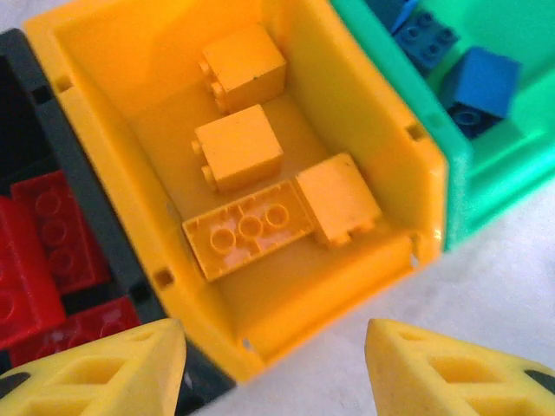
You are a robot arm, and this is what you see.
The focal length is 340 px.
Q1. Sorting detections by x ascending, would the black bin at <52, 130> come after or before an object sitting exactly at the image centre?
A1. before

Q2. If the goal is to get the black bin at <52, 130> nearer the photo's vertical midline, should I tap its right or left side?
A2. left

